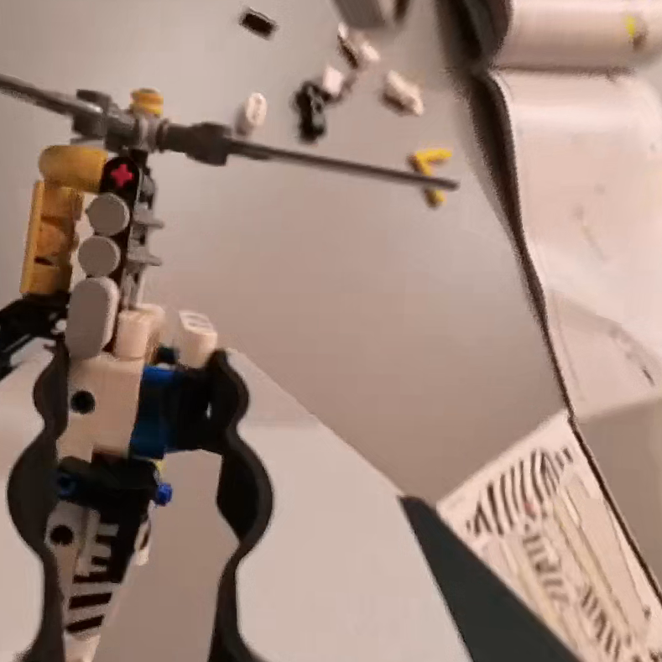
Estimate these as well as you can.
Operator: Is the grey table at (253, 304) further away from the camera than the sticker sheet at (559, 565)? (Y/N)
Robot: N
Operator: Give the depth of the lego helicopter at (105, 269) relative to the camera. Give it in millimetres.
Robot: 133 mm
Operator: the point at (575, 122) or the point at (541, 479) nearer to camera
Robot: The point at (541, 479)
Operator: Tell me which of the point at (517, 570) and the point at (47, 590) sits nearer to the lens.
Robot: The point at (47, 590)
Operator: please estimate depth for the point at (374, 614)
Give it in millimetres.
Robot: 76 mm
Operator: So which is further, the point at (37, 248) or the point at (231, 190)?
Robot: The point at (231, 190)
